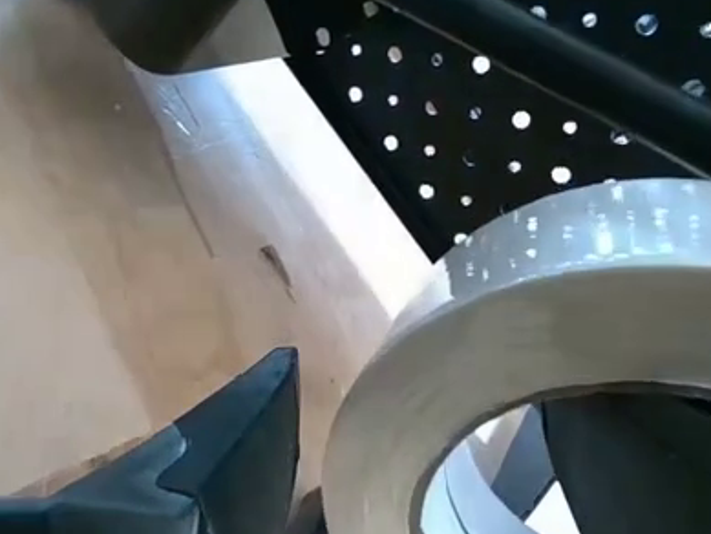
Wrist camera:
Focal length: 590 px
The vector from the spot at (399, 297) to the roll at pixel (633, 335) has a length of 0.19 m.
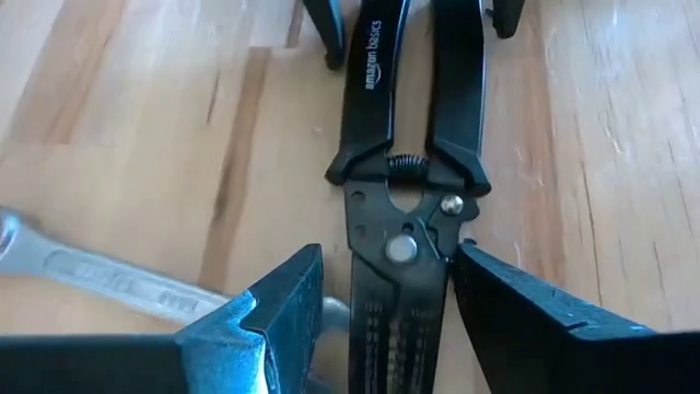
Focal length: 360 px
The vector from the spot at (324, 243) to the loose silver wrench at pixel (100, 278) has a length of 0.08 m.
